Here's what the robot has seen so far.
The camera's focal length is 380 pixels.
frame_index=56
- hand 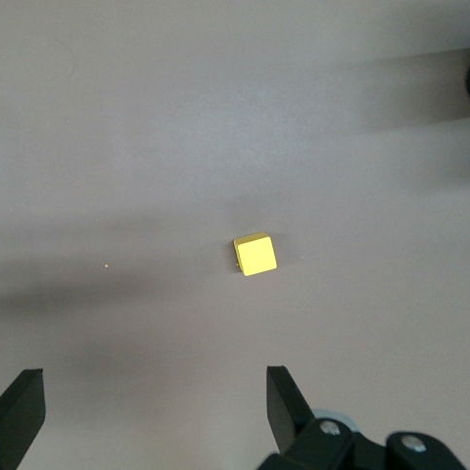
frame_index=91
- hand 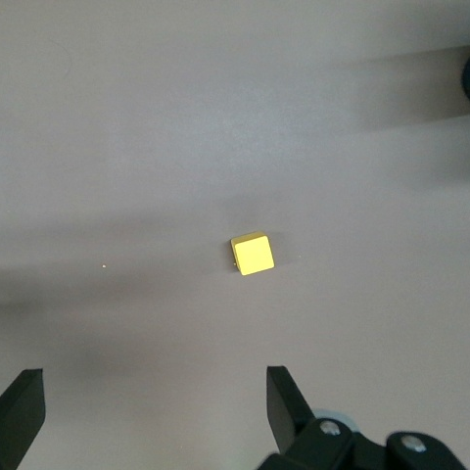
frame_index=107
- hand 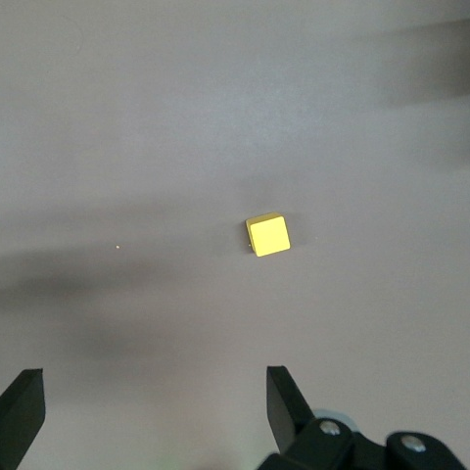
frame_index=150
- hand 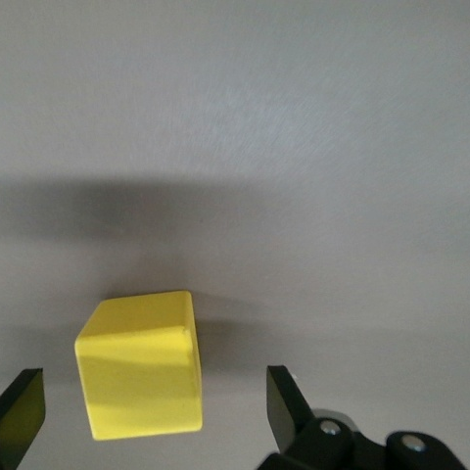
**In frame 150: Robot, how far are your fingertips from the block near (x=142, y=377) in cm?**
roughly 0.9cm

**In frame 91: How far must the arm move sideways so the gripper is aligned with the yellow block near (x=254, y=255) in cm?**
Approximately 12.2cm to the right.

